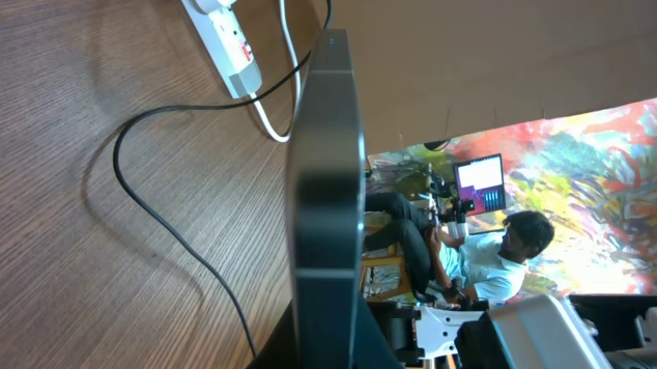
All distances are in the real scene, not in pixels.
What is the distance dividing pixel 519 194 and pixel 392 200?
1.303 meters

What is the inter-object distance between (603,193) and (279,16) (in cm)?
265.7

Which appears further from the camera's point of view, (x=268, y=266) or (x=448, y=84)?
(x=448, y=84)

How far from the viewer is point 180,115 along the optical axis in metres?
0.344

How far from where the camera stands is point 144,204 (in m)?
0.290

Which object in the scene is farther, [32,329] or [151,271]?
[151,271]

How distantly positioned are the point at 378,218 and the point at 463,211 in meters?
0.595

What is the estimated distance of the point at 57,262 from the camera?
225 millimetres

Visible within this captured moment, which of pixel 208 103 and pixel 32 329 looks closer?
pixel 32 329

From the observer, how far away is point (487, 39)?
2.300ft

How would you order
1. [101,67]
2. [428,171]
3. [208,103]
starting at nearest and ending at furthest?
[101,67], [208,103], [428,171]

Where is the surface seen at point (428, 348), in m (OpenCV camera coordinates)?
(0.130, 0.213, 0.431)

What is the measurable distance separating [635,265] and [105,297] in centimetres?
334.6

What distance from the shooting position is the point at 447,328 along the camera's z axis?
435 millimetres

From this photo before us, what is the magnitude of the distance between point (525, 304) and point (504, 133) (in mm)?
2494

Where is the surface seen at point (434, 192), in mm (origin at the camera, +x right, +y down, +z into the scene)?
(715, 53, 2255)

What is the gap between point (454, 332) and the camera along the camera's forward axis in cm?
43.0

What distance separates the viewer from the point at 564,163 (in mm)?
2285

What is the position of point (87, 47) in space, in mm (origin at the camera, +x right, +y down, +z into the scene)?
(-191, -109, 265)

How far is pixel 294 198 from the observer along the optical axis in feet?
0.153

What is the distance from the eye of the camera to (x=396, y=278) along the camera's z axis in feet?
5.655

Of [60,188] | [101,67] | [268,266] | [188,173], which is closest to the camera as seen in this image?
[60,188]

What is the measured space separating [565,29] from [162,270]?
0.812 m
